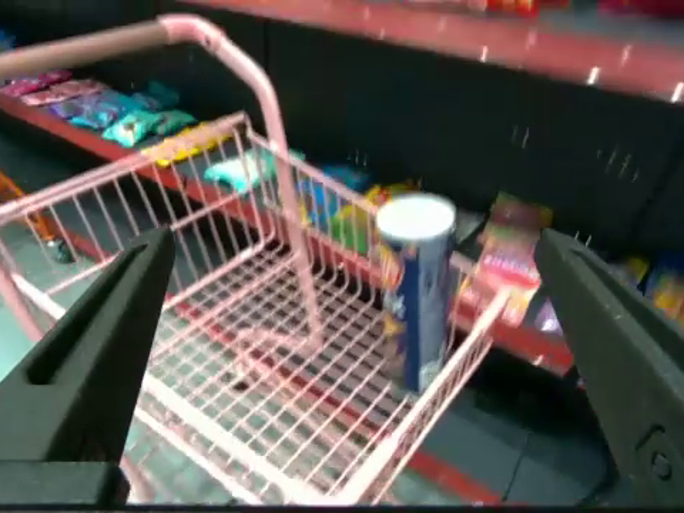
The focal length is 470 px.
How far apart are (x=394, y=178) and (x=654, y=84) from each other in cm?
61.8

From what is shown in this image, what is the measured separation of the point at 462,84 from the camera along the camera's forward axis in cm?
88.2

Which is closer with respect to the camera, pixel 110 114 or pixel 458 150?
pixel 458 150

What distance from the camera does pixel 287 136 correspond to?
116.6 cm

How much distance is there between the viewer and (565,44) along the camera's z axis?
1.692ft

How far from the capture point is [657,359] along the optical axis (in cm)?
8.6

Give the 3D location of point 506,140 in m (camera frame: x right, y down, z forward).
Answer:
(0.315, -0.219, 0.888)

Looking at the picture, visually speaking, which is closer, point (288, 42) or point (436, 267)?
point (436, 267)

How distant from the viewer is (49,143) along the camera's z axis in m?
1.935

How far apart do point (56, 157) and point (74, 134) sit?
0.858m

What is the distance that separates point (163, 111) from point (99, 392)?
1361mm

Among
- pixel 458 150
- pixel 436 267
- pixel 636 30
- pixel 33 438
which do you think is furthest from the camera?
pixel 458 150

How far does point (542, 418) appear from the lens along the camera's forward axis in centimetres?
102.3

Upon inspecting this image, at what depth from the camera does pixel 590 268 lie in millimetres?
113

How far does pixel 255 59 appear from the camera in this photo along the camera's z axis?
1.112m

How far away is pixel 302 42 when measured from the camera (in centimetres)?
101.9

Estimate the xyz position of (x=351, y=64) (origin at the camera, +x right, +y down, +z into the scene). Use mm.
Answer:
(23, -404, 984)

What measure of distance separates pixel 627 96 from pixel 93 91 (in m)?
1.368

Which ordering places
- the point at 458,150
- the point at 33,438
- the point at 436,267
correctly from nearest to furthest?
1. the point at 33,438
2. the point at 436,267
3. the point at 458,150

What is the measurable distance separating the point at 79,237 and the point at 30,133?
84.4cm

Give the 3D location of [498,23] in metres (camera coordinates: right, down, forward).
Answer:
(0.184, -0.272, 0.550)

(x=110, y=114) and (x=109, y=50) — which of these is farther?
(x=110, y=114)

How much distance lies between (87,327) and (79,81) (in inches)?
64.92
